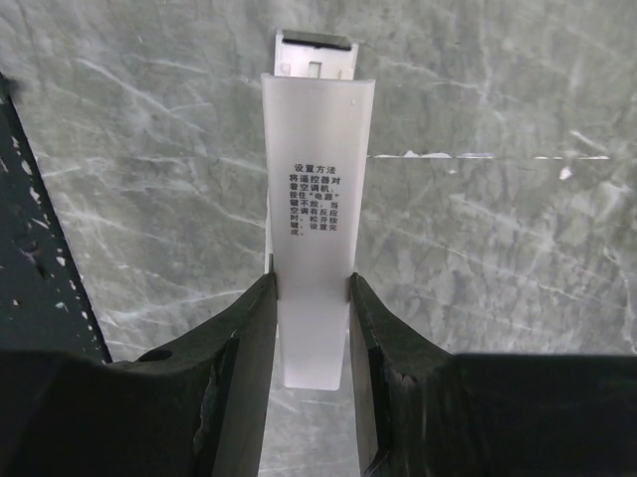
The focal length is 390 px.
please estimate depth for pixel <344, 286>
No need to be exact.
14cm
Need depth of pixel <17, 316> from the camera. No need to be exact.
22cm
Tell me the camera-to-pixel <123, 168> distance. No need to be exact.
18cm
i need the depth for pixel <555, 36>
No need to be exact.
16cm
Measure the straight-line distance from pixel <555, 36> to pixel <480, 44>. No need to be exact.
3cm
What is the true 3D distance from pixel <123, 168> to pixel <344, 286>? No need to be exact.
12cm
